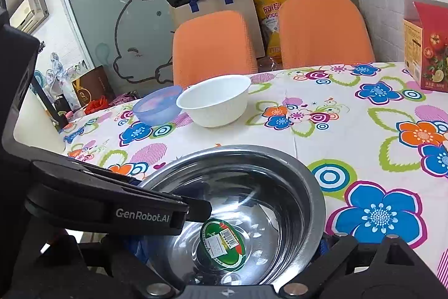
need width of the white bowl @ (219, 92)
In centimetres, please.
About 8.9cm.

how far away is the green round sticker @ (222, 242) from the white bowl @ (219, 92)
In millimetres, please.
296mm or so.

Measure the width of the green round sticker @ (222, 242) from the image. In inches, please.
About 1.0in, judging by the image.

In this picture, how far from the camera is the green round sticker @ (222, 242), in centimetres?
It's roughly 14.6cm from the lens.

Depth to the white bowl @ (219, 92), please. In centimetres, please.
38.6cm, roughly.

